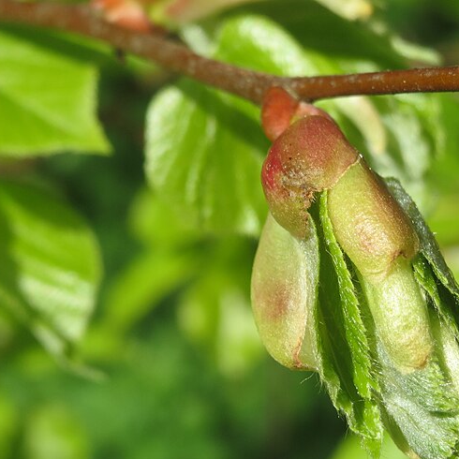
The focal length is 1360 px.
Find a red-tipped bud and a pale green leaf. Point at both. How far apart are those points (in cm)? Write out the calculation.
Red-tipped bud: pixel (285, 297), depth ≈ 8.5 cm
Pale green leaf: pixel (346, 338), depth ≈ 8.5 cm
Gap in the image plane ≈ 0.5 cm
Depth gap = 8.5 - 8.5 = 0.0 cm
Straight-line distance = sqrt(gap in the image plane^2 + depth gap^2) = sqrt(0.5^2 + 0.0^2) = 0.5 cm
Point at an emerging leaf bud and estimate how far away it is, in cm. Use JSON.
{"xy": [370, 301], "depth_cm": 8.3}
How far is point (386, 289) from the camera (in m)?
0.082
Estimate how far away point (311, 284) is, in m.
0.084
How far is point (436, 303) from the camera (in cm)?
8.3
